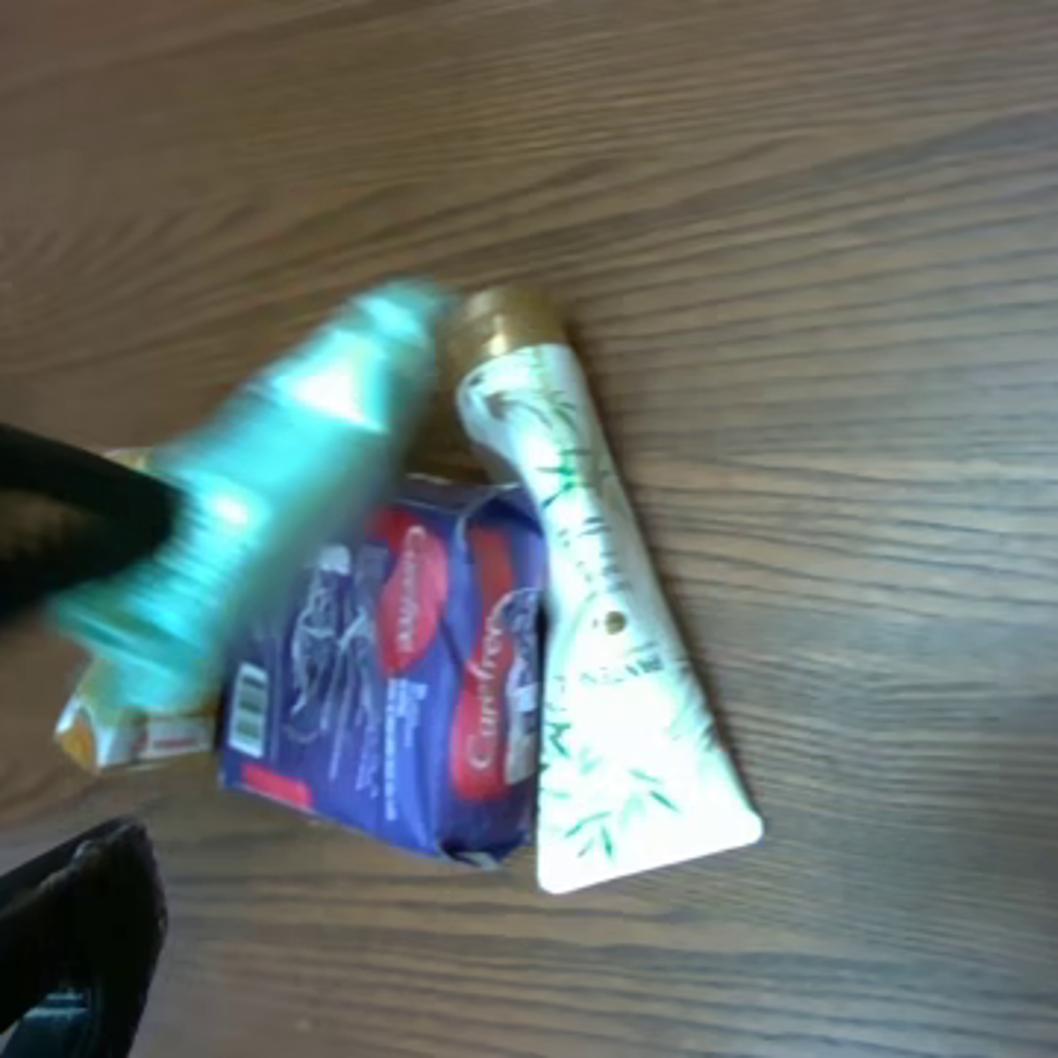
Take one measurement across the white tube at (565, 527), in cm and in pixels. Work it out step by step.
True size ≈ 20.9 cm
Opposite edges: (503, 290), (654, 867)
Size in the image = sqrt((654 - 503)^2 + (867 - 290)^2) = 596 px
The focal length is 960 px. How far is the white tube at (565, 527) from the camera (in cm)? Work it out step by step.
Depth = focal length * true size / size in the image = 960 * 20.9 / 596 = 33.7 cm
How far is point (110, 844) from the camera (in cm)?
8.8
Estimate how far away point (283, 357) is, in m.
0.440
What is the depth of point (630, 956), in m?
0.346
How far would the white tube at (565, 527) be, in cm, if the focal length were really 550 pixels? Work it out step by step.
Depth = focal length * true size / size in the image = 550 * 20.9 / 596 = 19.3 cm
